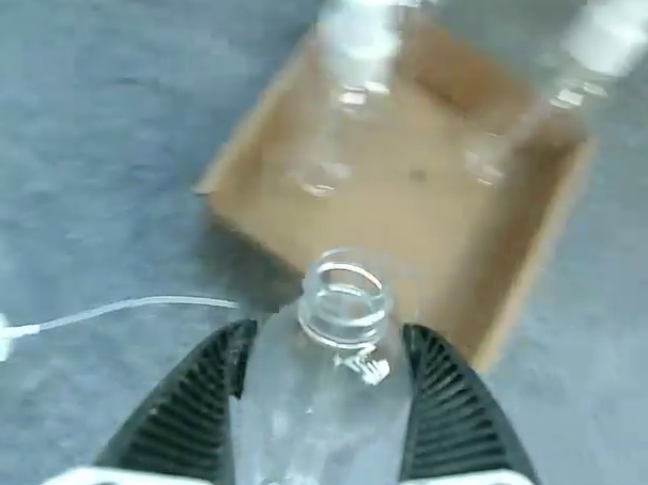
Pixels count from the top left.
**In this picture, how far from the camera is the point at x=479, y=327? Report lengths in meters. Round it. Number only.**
0.23

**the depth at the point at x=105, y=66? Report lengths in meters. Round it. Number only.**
0.27

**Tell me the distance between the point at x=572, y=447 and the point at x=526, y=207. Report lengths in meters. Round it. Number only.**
0.13

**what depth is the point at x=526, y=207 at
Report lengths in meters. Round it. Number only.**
0.27

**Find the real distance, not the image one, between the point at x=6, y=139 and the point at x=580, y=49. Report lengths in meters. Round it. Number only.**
0.27

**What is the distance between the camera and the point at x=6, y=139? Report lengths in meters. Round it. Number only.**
0.25

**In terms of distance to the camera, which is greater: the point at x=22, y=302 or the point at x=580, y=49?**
point at x=22, y=302

